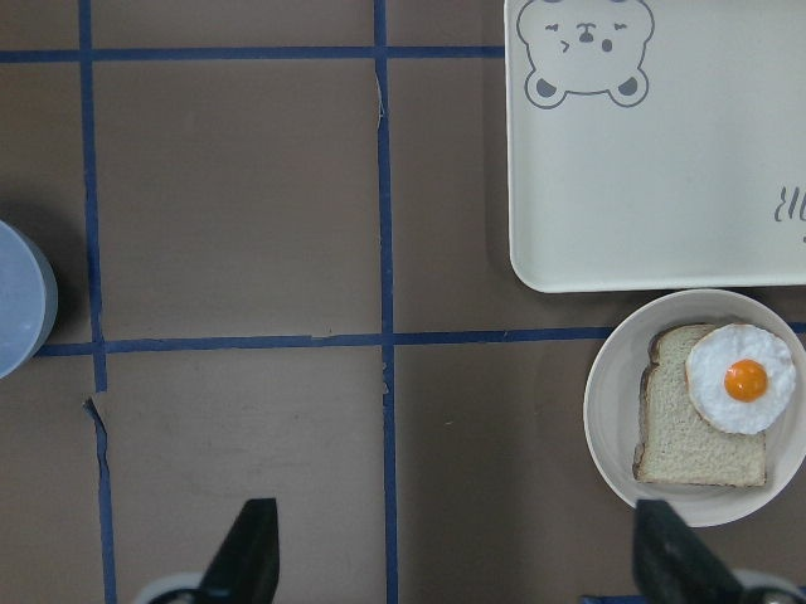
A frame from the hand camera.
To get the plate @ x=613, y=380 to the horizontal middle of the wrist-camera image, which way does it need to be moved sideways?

left

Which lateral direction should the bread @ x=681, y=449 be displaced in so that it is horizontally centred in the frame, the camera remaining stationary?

left

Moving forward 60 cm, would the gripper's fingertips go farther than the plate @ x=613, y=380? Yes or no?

yes

